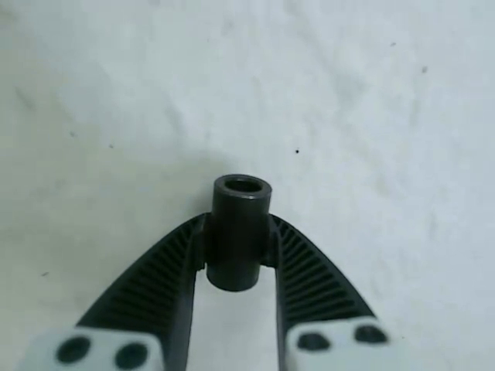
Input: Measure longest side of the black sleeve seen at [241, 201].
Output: 4 cm.
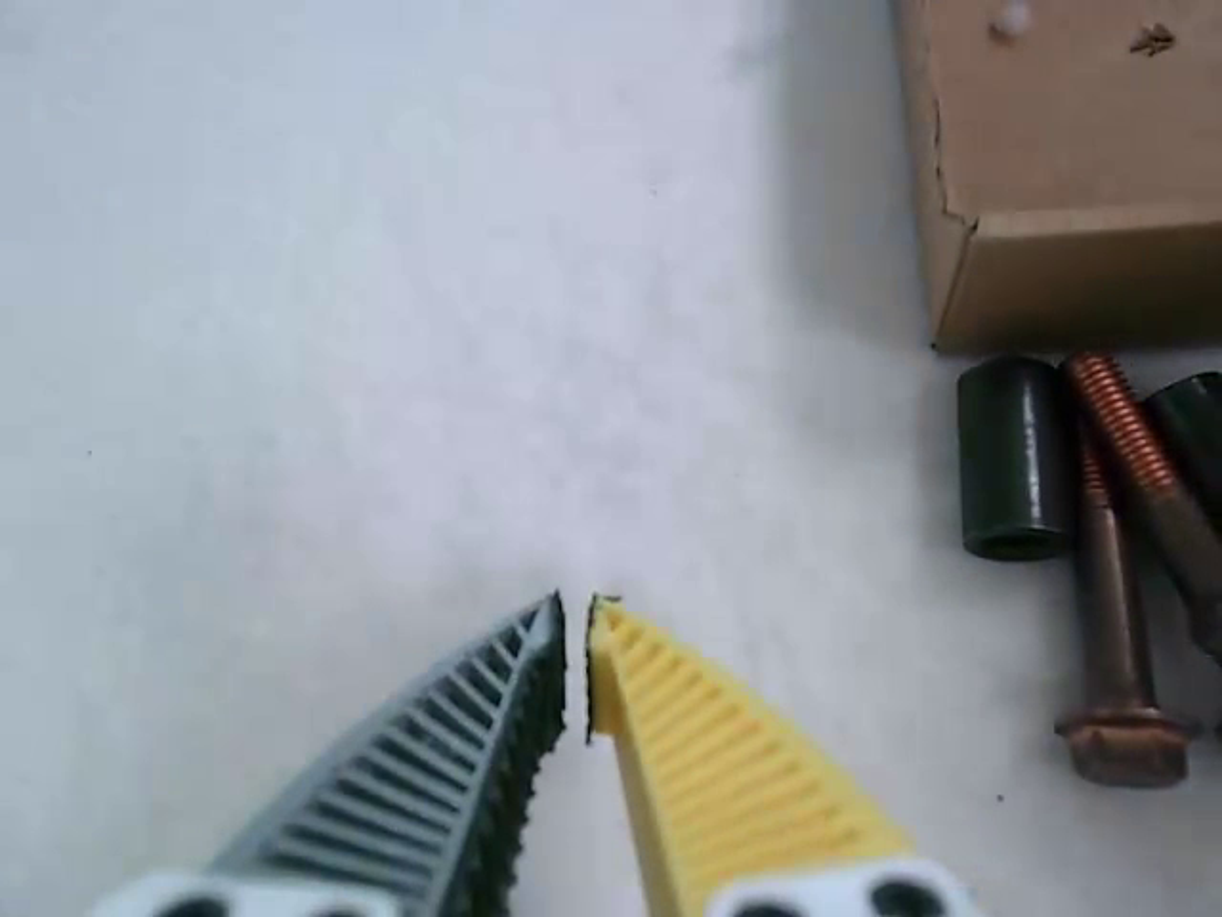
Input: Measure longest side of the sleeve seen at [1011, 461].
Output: 4 cm.
